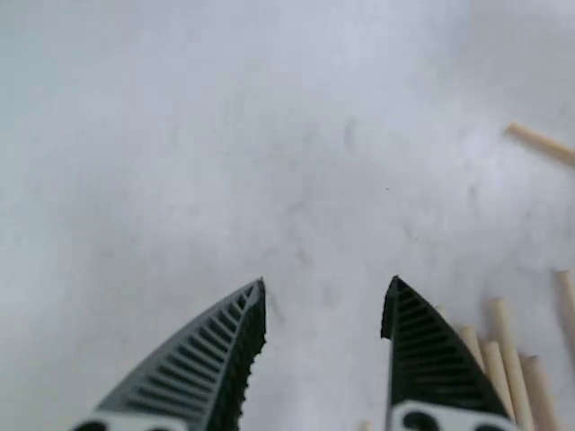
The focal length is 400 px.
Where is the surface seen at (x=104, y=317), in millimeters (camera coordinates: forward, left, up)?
(190, 86, -48)

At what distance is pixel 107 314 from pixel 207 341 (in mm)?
117

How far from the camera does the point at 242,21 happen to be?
24.0 cm

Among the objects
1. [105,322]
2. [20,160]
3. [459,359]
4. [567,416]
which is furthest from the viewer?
[20,160]

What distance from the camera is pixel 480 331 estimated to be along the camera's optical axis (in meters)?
0.166

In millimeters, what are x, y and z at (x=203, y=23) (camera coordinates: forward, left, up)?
(244, 51, 115)

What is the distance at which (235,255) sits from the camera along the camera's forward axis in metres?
0.192

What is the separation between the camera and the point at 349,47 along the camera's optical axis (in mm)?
223

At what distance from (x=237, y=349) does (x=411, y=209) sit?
0.395ft

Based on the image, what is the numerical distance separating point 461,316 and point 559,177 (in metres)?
0.078

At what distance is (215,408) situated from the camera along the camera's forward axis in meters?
0.079

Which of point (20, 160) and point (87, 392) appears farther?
point (20, 160)

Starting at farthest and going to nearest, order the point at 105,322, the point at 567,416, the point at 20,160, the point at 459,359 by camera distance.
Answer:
the point at 20,160 > the point at 105,322 > the point at 567,416 > the point at 459,359

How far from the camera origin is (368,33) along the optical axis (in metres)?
0.224

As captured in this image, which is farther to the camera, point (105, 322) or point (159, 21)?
point (159, 21)

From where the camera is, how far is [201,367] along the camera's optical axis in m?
0.087

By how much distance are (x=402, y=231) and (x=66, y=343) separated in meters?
0.163

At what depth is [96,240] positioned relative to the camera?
0.204m

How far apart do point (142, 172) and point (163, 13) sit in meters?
0.109

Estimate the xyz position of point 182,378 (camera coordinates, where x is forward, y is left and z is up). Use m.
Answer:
(0.085, 0.022, -0.034)

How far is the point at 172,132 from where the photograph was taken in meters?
0.220

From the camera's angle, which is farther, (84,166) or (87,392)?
(84,166)

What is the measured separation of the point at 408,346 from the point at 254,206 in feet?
0.384
